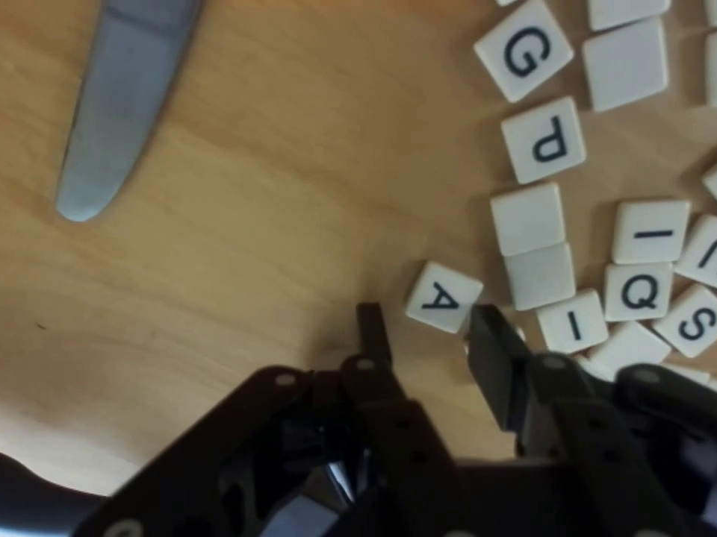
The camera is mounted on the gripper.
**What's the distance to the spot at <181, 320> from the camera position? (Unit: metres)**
The depth is 0.175 metres.

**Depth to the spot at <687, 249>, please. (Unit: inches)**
6.4 inches.

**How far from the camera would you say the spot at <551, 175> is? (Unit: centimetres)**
Around 15.7 centimetres.

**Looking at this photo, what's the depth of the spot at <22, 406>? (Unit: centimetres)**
Looks like 18.8 centimetres.

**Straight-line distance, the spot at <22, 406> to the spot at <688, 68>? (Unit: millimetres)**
It comes to 231 millimetres.

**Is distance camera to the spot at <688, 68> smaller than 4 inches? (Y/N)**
N

